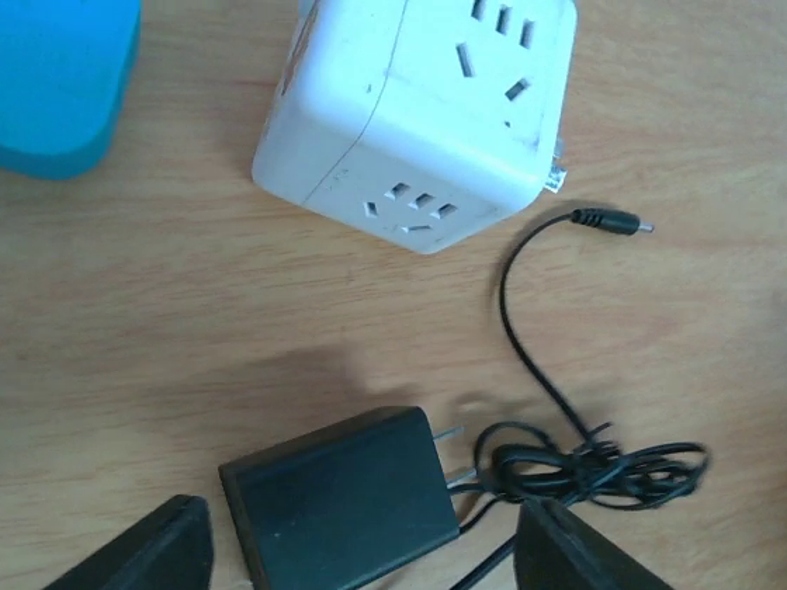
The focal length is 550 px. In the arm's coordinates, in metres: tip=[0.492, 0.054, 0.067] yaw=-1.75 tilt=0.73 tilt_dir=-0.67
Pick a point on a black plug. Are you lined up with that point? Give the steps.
Black plug: pixel (337, 513)
Spot straight below the gripper: (313, 506)
Offset right in the image ≈ 0.005 m
Offset up in the image ≈ -0.002 m
Image right, in the arm's axes = (cos(yaw), sin(yaw)) = (cos(-1.75), sin(-1.75)) = (-0.178, -0.984)
Image up, in the arm's axes = (-sin(yaw), cos(yaw)) = (0.984, -0.178)
Move = offset right * image right + offset up * image up = 0.005 * (-0.178, -0.984) + (-0.002) * (0.984, -0.178) = (-0.003, -0.005) m
Goal = tip + move = (0.492, 0.054) + (-0.003, -0.005) = (0.489, 0.049) m
Length of the move = sqrt((-0.003)^2 + (-0.005)^2) = 0.006 m
Lined up (within 0.02 m)? 0.006 < 0.02, so yes
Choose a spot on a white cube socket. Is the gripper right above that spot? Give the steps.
White cube socket: pixel (420, 113)
Spot straight below the gripper: (313, 506)
Offset right in the image ≈ 0.009 m
Offset up in the image ≈ 0.078 m
Image right, in the arm's axes = (cos(yaw), sin(yaw)) = (cos(-1.75), sin(-1.75)) = (-0.178, -0.984)
Image up, in the arm's axes = (-sin(yaw), cos(yaw)) = (0.984, -0.178)
Move = offset right * image right + offset up * image up = 0.009 * (-0.178, -0.984) + 0.078 * (0.984, -0.178) = (0.075, -0.023) m
Goal = tip + move = (0.492, 0.054) + (0.075, -0.023) = (0.567, 0.031) m
Length of the move = sqrt(0.075^2 + (-0.023)^2) = 0.078 m
Lined up (within 0.02 m)? 0.078 >= 0.02, so no
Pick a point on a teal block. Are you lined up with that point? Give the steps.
Teal block: pixel (13, 69)
Spot straight below the gripper: (313, 506)
Offset right in the image ≈ -0.069 m
Offset up in the image ≈ 0.092 m
Image right, in the arm's axes = (cos(yaw), sin(yaw)) = (cos(-1.75), sin(-1.75)) = (-0.178, -0.984)
Image up, in the arm's axes = (-sin(yaw), cos(yaw)) = (0.984, -0.178)
Move = offset right * image right + offset up * image up = -0.069 * (-0.178, -0.984) + 0.092 * (0.984, -0.178) = (0.103, 0.052) m
Goal = tip + move = (0.492, 0.054) + (0.103, 0.052) = (0.595, 0.106) m
Length of the move = sqrt(0.103^2 + 0.052^2) = 0.115 m
Lined up (within 0.02 m)? 0.115 >= 0.02, so no
